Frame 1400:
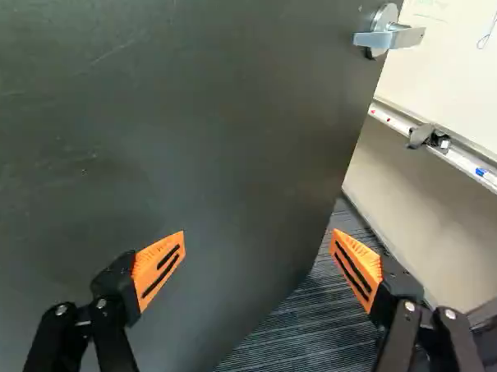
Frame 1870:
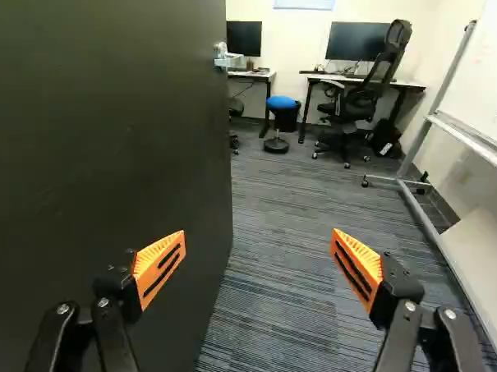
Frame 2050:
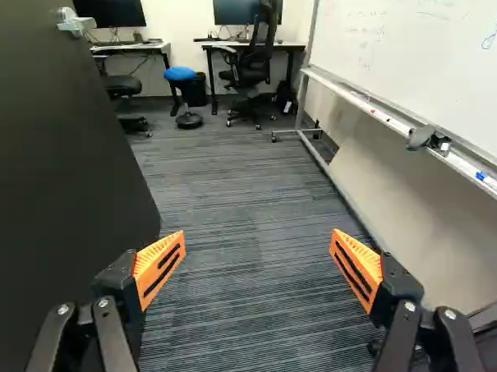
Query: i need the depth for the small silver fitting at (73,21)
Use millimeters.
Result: ~560 millimetres
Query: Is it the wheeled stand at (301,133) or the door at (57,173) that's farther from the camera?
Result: the wheeled stand
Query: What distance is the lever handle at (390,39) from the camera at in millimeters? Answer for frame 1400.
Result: ~293 millimetres
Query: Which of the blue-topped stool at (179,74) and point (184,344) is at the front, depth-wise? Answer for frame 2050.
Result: point (184,344)
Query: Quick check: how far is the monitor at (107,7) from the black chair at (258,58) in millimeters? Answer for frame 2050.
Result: ~1827 millimetres
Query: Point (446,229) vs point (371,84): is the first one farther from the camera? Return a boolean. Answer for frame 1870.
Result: false
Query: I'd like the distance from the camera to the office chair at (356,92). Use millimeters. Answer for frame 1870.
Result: ~1816 millimetres
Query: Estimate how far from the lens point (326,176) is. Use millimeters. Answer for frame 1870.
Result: ~1985 millimetres
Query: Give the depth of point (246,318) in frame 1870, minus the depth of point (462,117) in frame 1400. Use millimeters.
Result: 298 millimetres
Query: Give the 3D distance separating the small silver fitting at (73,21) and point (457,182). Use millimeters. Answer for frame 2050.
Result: ~1412 millimetres
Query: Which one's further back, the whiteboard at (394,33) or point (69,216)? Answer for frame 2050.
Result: the whiteboard at (394,33)
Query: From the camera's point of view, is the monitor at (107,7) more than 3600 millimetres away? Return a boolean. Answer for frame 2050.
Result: false
